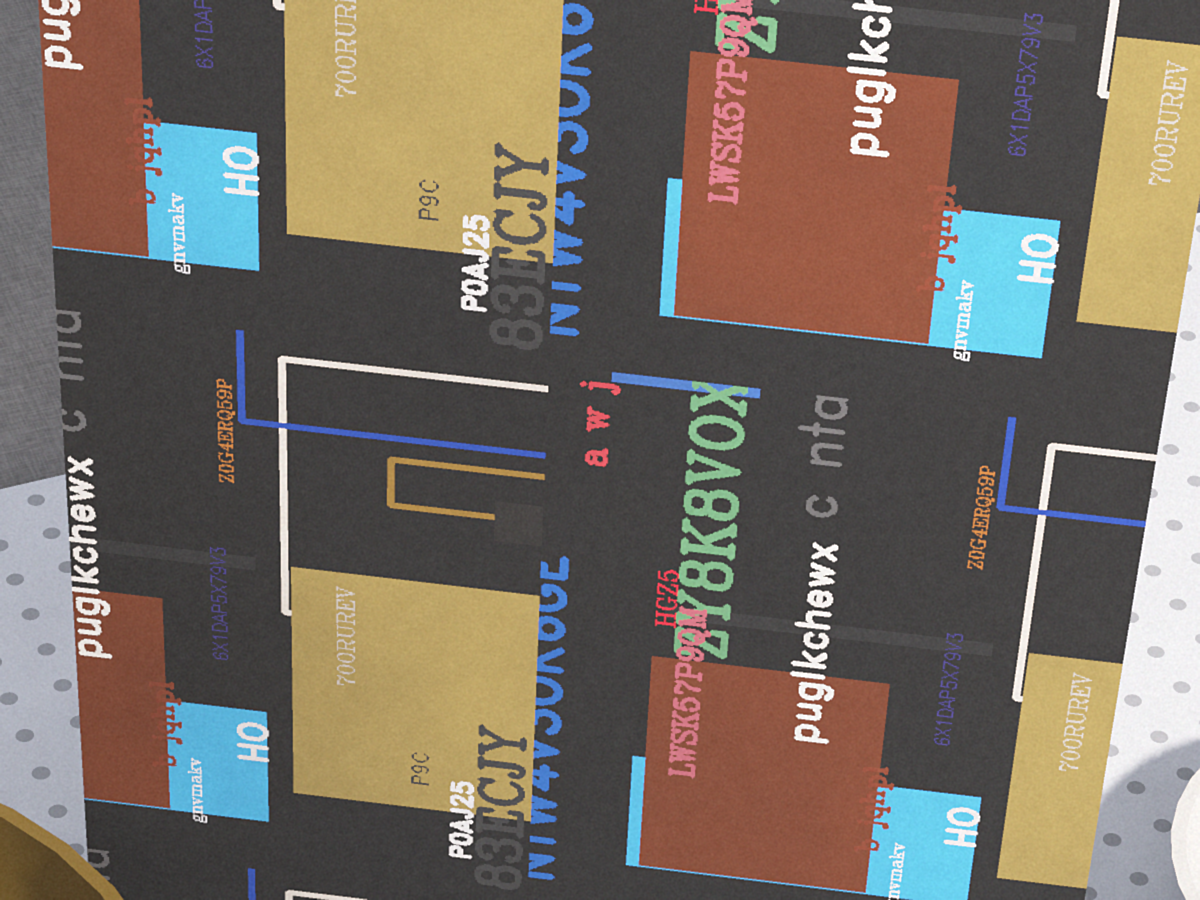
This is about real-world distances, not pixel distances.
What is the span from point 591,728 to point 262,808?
6.9 cm

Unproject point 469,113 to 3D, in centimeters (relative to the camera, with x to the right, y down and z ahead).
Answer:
(-2.1, -5.5, 68.9)

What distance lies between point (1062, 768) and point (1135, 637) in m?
0.169

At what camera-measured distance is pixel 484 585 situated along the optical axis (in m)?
0.755

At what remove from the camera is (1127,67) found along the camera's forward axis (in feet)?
2.186

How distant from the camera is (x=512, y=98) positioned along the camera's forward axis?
68.6 centimetres

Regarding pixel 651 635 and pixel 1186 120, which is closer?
pixel 1186 120

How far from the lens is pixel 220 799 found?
31.47 inches

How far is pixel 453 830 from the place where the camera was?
79.7 cm

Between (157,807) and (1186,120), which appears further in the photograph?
(157,807)

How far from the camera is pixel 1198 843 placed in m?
0.856

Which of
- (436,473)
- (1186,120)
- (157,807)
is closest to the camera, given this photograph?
(1186,120)

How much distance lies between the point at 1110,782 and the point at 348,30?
11.61 inches

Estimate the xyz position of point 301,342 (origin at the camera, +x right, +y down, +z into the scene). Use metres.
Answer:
(-0.051, -0.018, 0.725)

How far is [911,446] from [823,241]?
0.045m

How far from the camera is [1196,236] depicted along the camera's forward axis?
104.2 centimetres

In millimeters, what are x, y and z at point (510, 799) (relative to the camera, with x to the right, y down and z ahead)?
(-17, 65, 789)

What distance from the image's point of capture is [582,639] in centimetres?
76.1

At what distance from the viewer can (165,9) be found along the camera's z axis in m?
0.683

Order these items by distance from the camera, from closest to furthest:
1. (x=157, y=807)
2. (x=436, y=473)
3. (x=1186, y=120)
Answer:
(x=1186, y=120)
(x=436, y=473)
(x=157, y=807)

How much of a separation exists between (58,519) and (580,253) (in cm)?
27.3

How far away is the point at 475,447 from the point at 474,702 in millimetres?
61

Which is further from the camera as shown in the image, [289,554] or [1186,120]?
[289,554]
